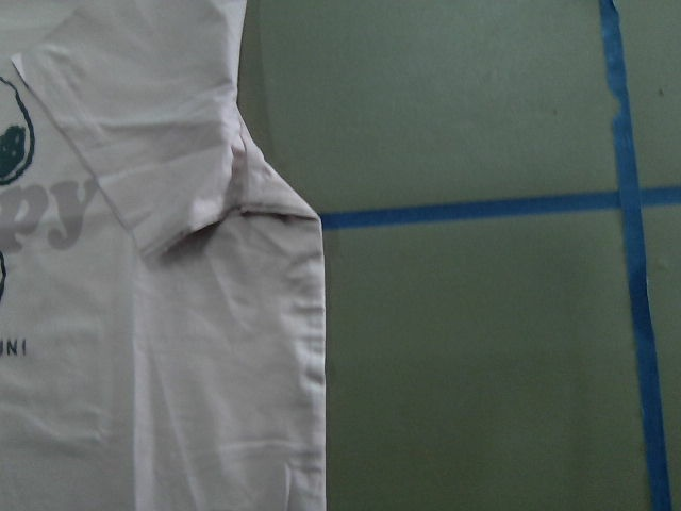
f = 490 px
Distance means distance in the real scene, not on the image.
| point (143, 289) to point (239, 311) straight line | 0.06 m. |
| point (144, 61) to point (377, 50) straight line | 0.15 m. |
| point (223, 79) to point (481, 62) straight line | 0.15 m. |
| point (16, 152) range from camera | 0.32 m. |
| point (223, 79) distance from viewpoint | 0.30 m. |
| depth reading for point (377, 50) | 0.29 m. |
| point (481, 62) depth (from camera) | 0.28 m. |
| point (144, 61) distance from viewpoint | 0.31 m. |
